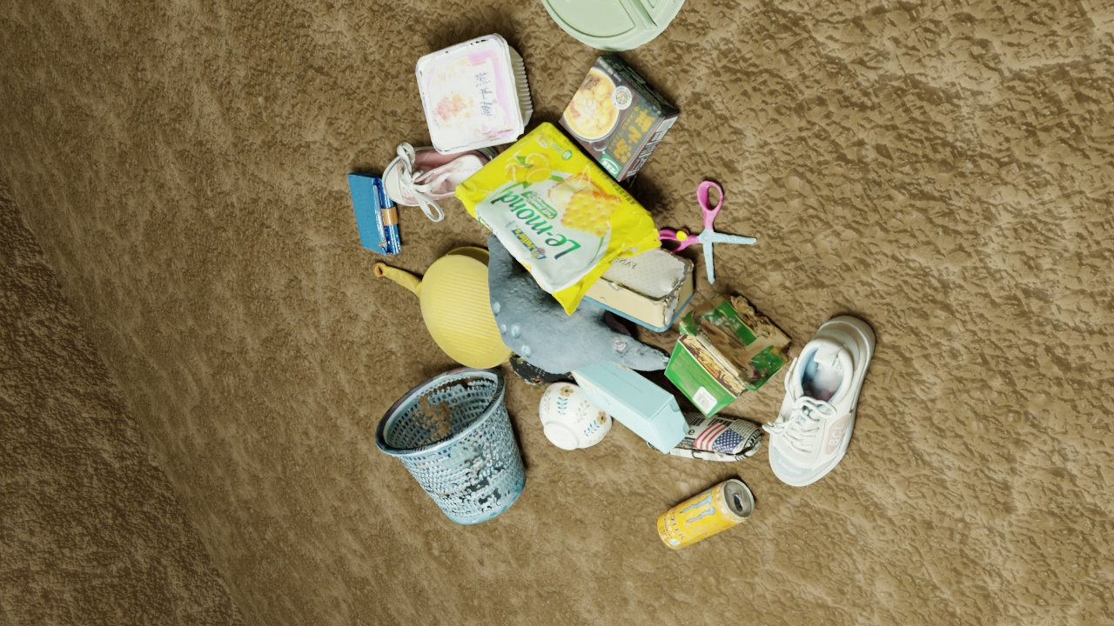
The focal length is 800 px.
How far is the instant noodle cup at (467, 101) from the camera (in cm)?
108.2
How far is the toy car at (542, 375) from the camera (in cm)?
119.5
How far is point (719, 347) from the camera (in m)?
0.912
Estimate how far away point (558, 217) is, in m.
0.970
